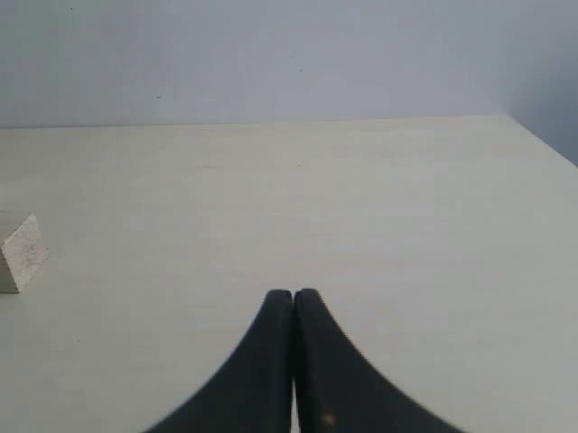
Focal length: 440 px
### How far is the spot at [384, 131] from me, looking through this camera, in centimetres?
67.7

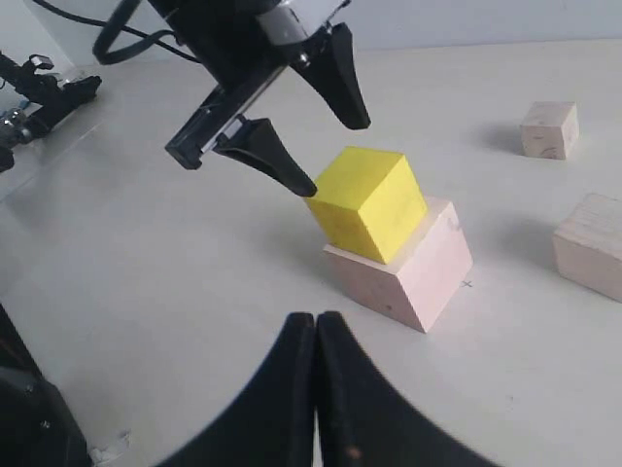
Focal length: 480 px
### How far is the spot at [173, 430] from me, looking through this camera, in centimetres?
44.4

